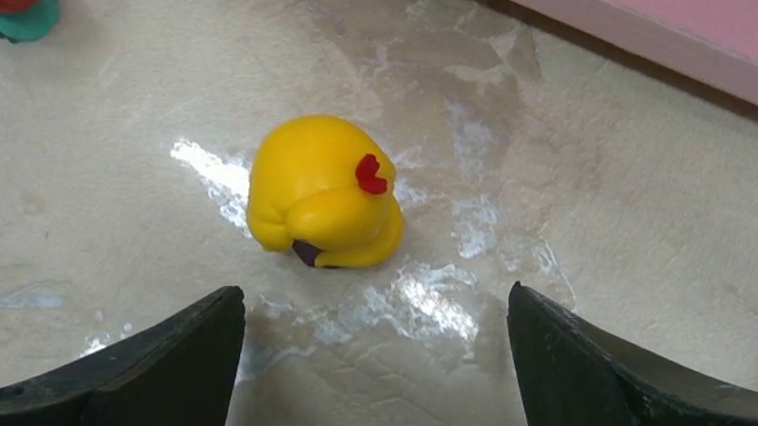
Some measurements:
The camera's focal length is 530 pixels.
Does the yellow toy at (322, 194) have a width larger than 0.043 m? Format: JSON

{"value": false}

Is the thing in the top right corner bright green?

No, it's pink.

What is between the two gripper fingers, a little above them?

A small yellow toy

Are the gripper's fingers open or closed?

The gripper's fingers are open, with a wide gap between them.

